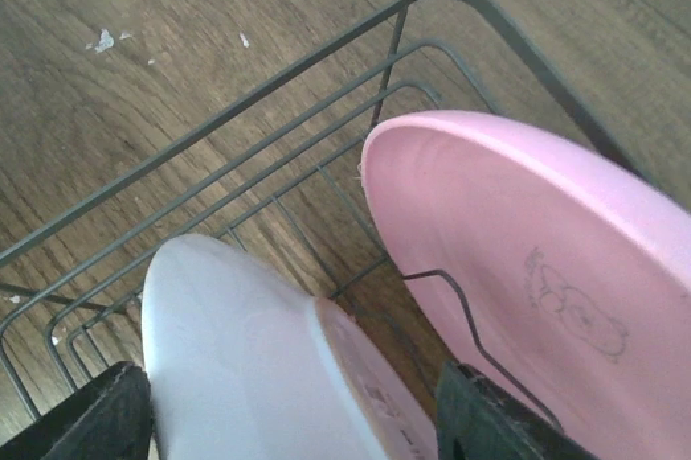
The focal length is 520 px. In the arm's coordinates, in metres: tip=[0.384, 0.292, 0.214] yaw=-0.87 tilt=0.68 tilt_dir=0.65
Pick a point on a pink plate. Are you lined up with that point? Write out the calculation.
Pink plate: at (527, 247)
Going straight down, the gripper lands at: (291, 386)
Gap right in the image ≈ 0.091 m
Gap up in the image ≈ 0.042 m
Image right, in the arm's axes = (cos(yaw), sin(yaw)) = (cos(-0.87), sin(-0.87)) = (0.645, -0.764)
Image up, in the arm's axes = (-sin(yaw), cos(yaw)) = (0.764, 0.645)
Move = gap right × image right + gap up × image up = 0.091 × (0.645, -0.764) + 0.042 × (0.764, 0.645) = (0.091, -0.042) m
New position = tip + move = (0.384, 0.292) + (0.091, -0.042) = (0.475, 0.250) m
Distance to move = √(0.091² + (-0.042)²) = 0.100 m
Lined up (within 0.02 m)? 0.100 ≥ 0.02, so no
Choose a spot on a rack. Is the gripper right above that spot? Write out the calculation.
Rack: at (195, 134)
Going straight down, the gripper lands at: (291, 386)
Gap right in the image ≈ -0.034 m
Gap up in the image ≈ 0.084 m
Image right, in the arm's axes = (cos(yaw), sin(yaw)) = (cos(-0.87), sin(-0.87)) = (0.645, -0.764)
Image up, in the arm's axes = (-sin(yaw), cos(yaw)) = (0.764, 0.645)
Move = gap right × image right + gap up × image up = -0.034 × (0.645, -0.764) + 0.084 × (0.764, 0.645) = (0.042, 0.080) m
New position = tip + move = (0.384, 0.292) + (0.042, 0.080) = (0.426, 0.372) m
Distance to move = √(0.042² + 0.080²) = 0.090 m
Lined up (within 0.02 m)? 0.090 ≥ 0.02, so no
